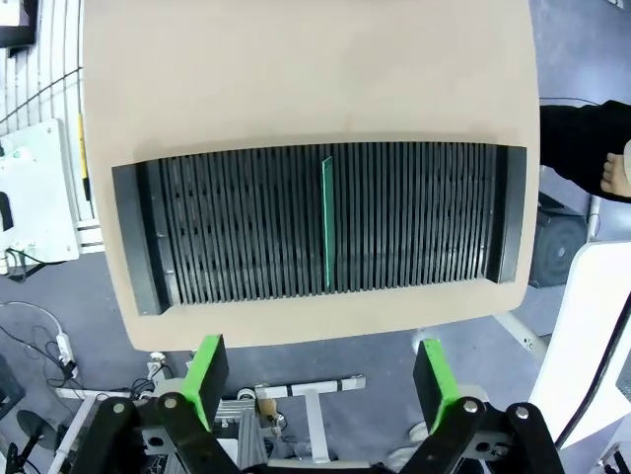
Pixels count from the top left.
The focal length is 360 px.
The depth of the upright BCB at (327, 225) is 39 centimeters.
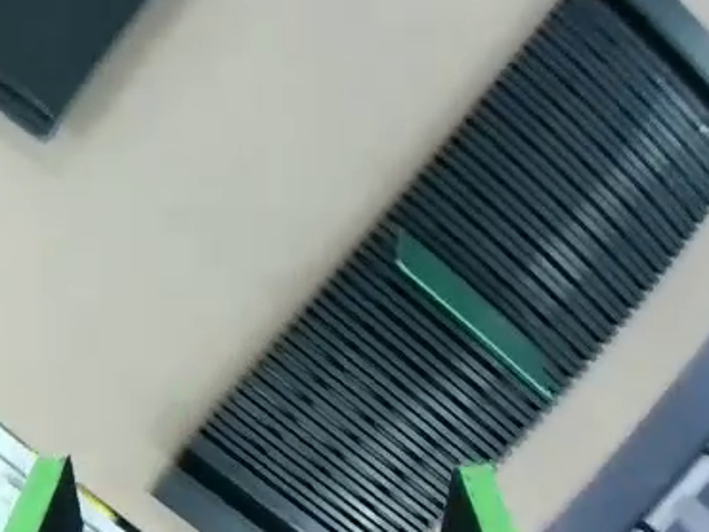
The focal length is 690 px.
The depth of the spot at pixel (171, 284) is 45 centimeters.
